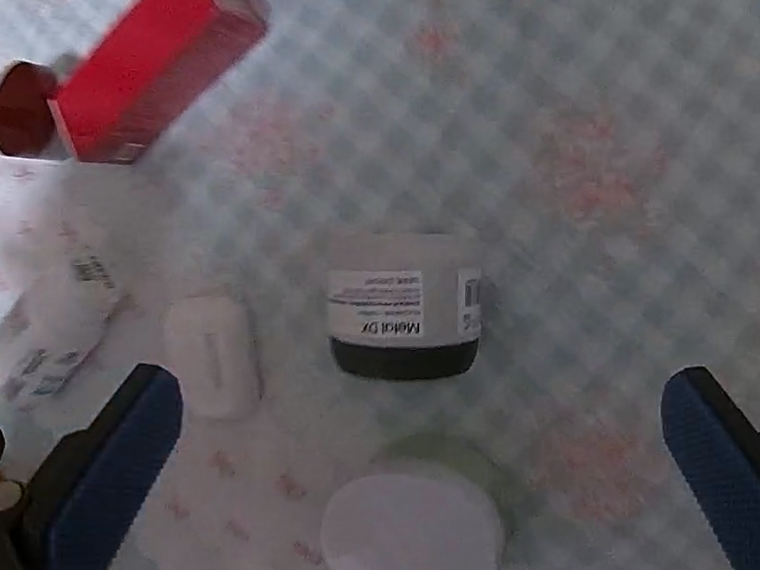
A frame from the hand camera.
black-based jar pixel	(404,311)
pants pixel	Not visible
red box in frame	Yes
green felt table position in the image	Not in frame
